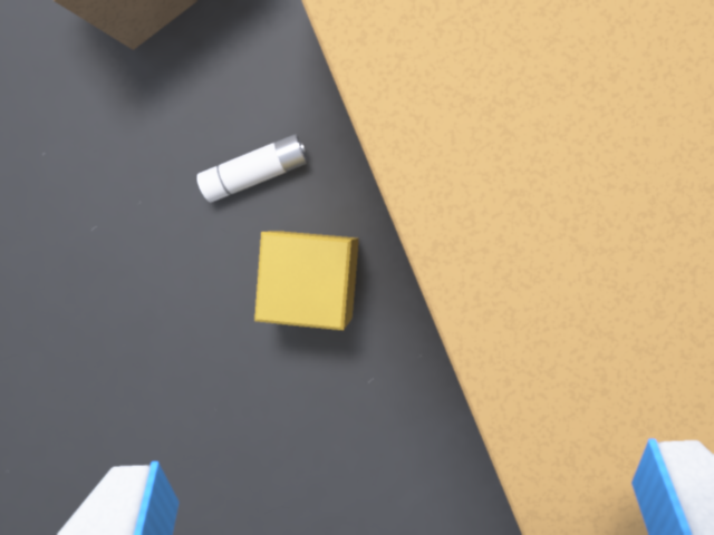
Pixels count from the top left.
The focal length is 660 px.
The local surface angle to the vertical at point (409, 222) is 90 degrees.
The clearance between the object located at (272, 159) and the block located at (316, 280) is 2.4 cm.
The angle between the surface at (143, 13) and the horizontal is 90 degrees.
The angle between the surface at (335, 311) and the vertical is 90 degrees.
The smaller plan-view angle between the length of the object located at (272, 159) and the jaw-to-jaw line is 18 degrees.
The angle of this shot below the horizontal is 84 degrees.
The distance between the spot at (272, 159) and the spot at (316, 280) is 6.2 cm.
